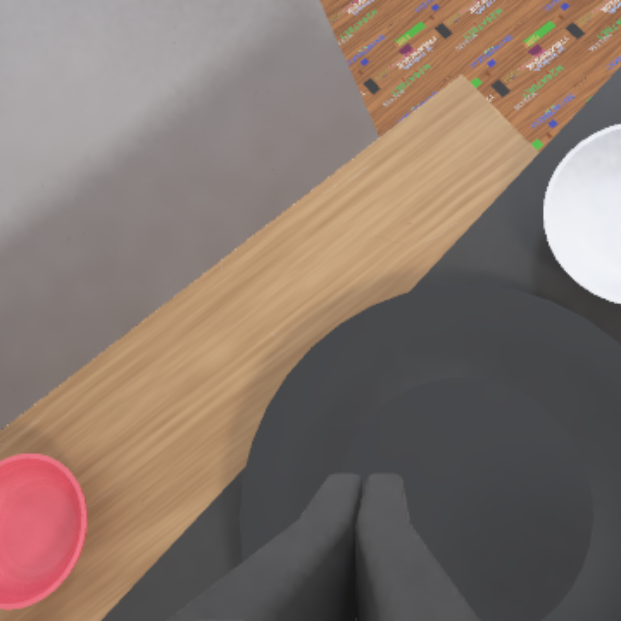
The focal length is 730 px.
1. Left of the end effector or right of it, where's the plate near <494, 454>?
Right
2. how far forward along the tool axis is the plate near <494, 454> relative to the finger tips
0.262 meters
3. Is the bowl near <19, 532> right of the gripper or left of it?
Left
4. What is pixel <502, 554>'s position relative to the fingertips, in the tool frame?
0.054 meters right; 0.105 meters down; 0.243 meters forward
